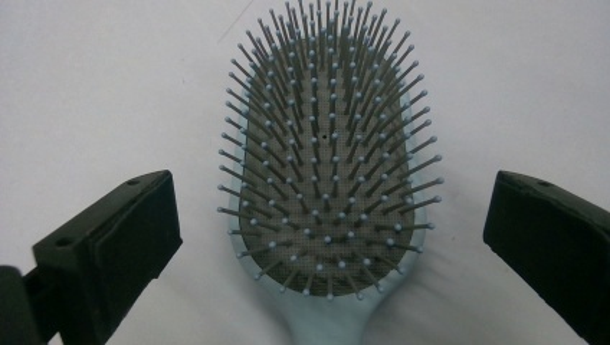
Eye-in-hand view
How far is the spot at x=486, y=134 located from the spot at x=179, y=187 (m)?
0.135m

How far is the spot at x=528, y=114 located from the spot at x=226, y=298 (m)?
0.148m

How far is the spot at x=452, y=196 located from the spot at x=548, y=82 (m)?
0.074m

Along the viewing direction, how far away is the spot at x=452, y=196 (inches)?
4.9in or so.

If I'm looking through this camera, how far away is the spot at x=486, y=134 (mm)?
About 134mm from the camera.

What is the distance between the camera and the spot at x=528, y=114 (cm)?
Looks like 13.6cm.

